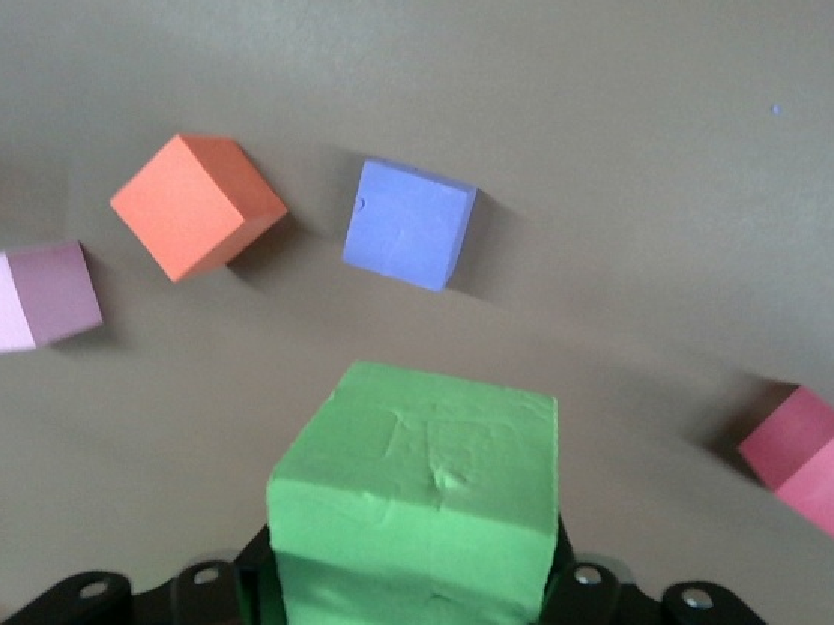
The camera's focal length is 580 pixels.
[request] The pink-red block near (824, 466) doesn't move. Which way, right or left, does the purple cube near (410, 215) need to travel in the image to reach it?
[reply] right
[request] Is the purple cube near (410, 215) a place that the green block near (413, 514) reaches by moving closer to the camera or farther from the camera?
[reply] farther
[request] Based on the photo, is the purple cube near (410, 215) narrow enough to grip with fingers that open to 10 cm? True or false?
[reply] true
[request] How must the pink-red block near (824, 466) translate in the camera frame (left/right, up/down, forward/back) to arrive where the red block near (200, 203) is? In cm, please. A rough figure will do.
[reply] 36 cm left, then 15 cm up, then 0 cm back
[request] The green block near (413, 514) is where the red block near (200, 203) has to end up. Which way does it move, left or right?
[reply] right
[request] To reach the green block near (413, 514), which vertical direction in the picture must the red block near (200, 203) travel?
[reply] down
